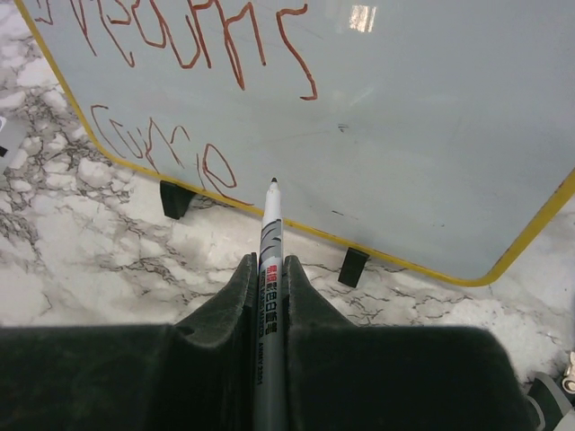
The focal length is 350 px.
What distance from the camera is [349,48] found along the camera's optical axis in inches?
5.70

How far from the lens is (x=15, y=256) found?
0.30 m

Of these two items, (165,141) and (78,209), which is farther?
(78,209)

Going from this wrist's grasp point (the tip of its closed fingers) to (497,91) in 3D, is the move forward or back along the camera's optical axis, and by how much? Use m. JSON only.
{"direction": "back", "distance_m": 0.019}

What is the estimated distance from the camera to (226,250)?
0.27 m

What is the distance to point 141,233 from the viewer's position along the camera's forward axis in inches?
11.15

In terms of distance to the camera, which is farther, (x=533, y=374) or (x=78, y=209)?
(x=78, y=209)

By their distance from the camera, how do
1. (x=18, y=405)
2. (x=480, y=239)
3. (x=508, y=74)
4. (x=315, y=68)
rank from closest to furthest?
1. (x=18, y=405)
2. (x=508, y=74)
3. (x=315, y=68)
4. (x=480, y=239)

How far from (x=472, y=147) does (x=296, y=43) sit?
0.289 ft

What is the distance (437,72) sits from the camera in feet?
0.45

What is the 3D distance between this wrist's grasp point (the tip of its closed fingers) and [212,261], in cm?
12.8

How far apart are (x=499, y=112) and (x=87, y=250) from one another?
299mm

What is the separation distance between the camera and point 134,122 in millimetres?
231

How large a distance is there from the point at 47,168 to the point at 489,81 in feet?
1.16

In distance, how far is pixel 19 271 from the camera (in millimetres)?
295

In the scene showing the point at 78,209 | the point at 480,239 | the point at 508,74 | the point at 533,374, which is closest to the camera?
the point at 508,74

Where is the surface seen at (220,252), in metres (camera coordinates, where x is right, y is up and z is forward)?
(-0.053, -0.026, 0.266)

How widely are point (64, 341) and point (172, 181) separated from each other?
24.5cm

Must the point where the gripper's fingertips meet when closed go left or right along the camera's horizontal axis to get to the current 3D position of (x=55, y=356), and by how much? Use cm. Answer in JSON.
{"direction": "left", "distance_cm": 1.7}

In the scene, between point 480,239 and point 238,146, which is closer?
point 480,239

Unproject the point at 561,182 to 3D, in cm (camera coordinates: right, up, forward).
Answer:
(10.8, 1.4, 13.9)

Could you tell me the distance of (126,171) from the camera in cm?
30.3

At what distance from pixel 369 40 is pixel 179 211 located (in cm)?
18.6

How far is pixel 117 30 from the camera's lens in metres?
0.18

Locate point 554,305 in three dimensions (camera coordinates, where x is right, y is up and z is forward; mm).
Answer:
(163, -54, 215)

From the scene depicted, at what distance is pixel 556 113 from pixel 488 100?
2.3 cm

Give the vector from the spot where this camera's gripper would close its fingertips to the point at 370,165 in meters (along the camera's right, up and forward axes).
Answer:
(0.046, 0.046, 0.028)
